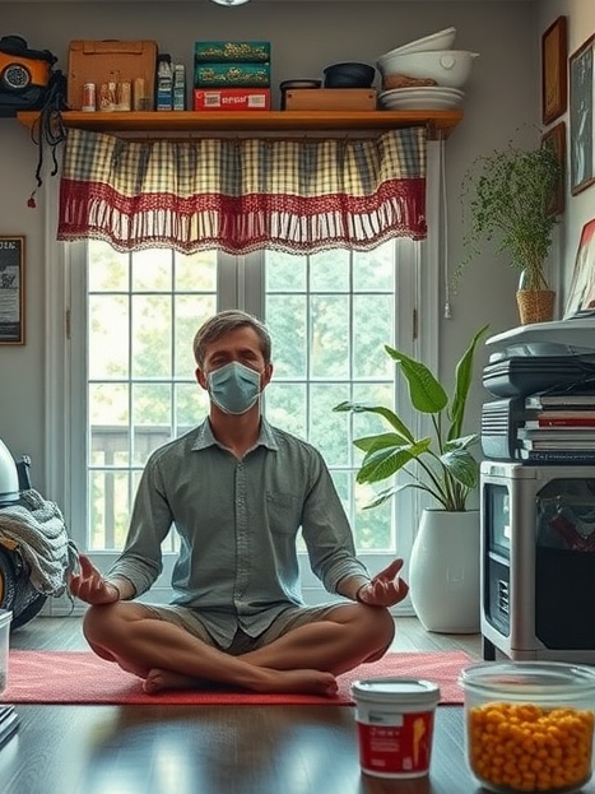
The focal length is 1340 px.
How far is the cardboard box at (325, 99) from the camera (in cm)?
535.9
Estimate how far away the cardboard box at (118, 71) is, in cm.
541.4
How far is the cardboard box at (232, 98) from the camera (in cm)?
536.7
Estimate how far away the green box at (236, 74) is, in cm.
537.9
